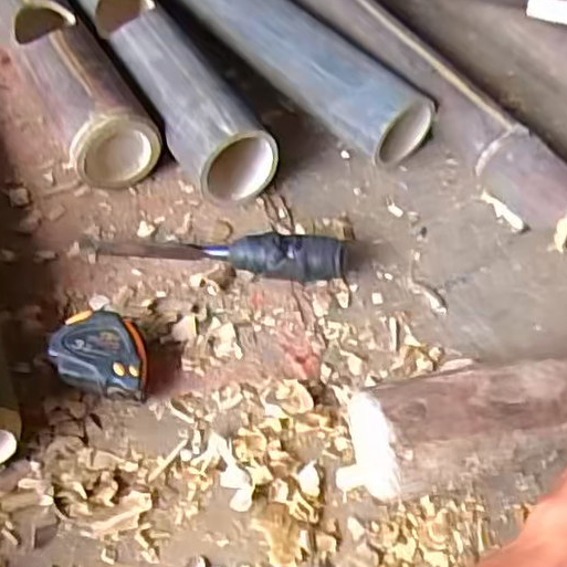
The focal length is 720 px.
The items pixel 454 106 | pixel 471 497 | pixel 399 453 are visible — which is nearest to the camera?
pixel 399 453

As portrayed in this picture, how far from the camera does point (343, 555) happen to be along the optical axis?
466 mm

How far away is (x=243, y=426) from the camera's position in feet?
1.70

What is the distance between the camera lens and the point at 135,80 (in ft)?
2.15

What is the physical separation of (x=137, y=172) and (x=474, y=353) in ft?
1.06

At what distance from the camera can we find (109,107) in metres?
0.58

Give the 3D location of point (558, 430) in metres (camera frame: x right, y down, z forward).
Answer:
(0.171, 0.091, 0.461)

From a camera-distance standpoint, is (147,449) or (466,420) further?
(147,449)

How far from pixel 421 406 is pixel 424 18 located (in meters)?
0.53

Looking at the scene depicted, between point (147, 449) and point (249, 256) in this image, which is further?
point (249, 256)

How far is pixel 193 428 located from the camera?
0.51 metres

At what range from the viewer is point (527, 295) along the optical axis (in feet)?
1.95

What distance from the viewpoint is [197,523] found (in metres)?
0.48

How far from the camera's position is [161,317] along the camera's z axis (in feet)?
1.84

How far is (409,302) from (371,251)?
0.06m

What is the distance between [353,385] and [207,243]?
0.561 feet

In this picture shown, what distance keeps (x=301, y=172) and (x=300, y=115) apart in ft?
0.26

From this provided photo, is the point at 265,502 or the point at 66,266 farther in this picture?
the point at 66,266

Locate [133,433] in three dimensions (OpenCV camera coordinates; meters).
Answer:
(-0.106, 0.105, 0.511)

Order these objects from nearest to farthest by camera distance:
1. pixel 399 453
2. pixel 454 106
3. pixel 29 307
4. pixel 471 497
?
pixel 399 453 < pixel 471 497 < pixel 29 307 < pixel 454 106

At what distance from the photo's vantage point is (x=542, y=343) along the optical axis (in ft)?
1.85

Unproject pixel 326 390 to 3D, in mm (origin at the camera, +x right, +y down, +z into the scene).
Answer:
(31, 78, 533)

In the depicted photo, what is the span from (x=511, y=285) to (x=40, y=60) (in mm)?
456
